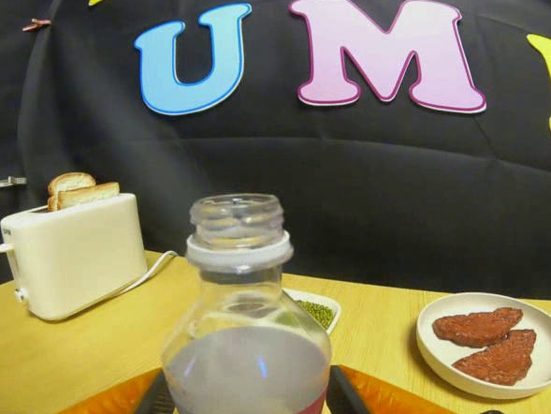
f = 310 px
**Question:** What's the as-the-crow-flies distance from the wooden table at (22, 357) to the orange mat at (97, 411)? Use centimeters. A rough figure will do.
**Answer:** 29 cm

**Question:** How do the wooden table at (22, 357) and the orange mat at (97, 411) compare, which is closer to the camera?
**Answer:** The orange mat

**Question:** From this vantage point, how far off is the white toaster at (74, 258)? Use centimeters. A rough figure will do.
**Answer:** 34 cm

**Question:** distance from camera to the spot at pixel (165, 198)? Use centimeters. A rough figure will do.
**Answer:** 66 cm

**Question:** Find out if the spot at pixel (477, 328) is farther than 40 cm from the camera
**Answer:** No

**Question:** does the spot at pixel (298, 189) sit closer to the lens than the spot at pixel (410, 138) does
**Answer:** No

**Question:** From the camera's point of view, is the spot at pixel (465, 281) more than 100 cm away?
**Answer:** No

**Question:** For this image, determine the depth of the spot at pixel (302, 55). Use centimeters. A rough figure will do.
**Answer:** 51 cm

